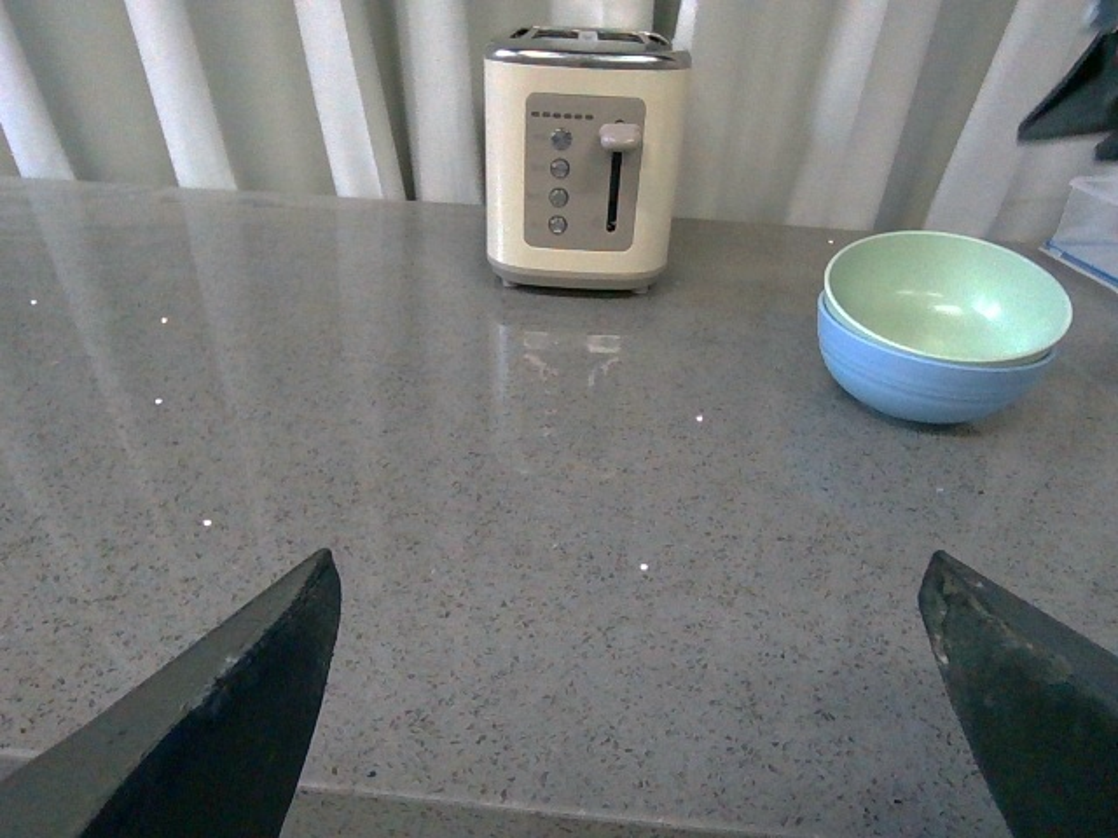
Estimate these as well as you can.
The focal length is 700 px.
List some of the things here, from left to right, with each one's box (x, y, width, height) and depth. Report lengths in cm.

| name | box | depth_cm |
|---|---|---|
| white curtain | [0, 0, 1108, 241] | 69.1 |
| cream toaster | [484, 26, 206, 264] | 49.9 |
| blue bowl | [818, 295, 237, 129] | 39.6 |
| light green bowl | [825, 230, 248, 135] | 46.3 |
| clear plastic container | [1043, 176, 75, 114] | 70.0 |

